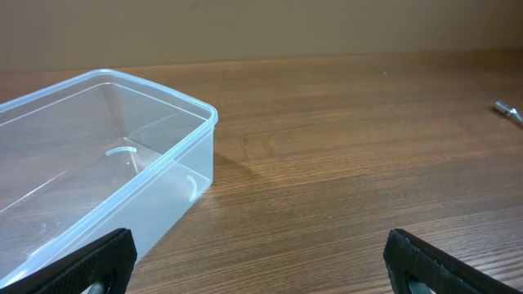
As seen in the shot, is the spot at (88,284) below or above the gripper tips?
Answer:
Below
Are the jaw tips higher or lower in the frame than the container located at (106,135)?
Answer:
Lower
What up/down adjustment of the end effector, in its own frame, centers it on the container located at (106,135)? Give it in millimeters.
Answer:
70 mm down
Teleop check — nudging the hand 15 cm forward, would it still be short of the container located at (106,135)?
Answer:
Yes
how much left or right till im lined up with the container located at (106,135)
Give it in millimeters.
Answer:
210 mm left
